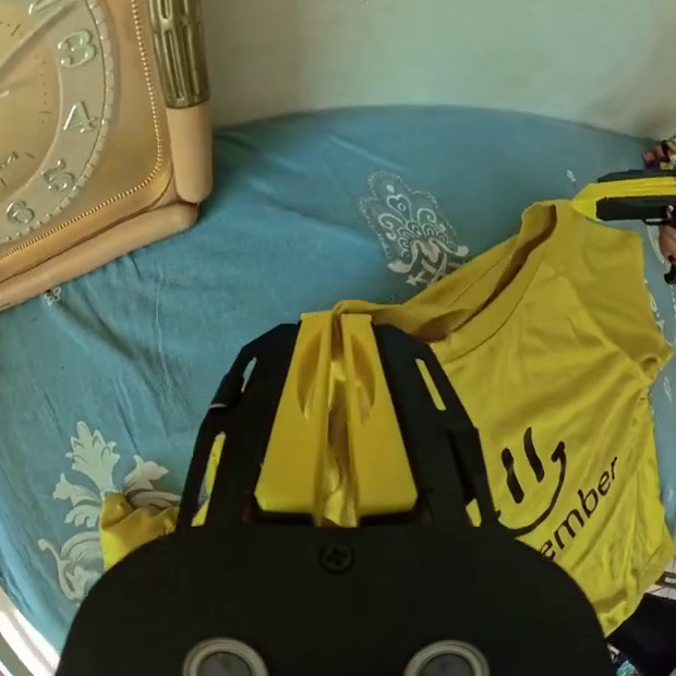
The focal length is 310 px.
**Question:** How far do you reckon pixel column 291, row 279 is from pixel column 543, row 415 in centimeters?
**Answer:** around 34.8 centimeters

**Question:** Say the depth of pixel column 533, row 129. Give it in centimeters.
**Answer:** around 45.1 centimeters

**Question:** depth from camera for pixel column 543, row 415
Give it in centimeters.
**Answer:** around 33.4 centimeters

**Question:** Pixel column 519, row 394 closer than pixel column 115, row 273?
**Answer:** no

